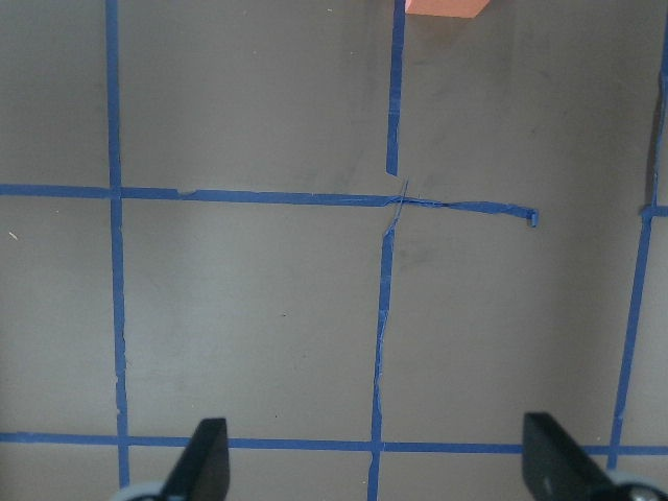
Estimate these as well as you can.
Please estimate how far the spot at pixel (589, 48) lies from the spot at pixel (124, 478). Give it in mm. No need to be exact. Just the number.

594

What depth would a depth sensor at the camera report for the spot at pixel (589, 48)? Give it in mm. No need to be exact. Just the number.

421

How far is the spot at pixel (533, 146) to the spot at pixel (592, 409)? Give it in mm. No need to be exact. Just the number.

265

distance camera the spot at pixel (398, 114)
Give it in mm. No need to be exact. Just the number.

428

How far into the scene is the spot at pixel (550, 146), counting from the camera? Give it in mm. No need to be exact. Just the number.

435

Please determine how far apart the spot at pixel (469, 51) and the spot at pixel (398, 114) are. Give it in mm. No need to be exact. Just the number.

80

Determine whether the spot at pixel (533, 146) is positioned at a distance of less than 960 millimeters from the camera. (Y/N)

Y.

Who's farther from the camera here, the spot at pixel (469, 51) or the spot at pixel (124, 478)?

spot at pixel (124, 478)

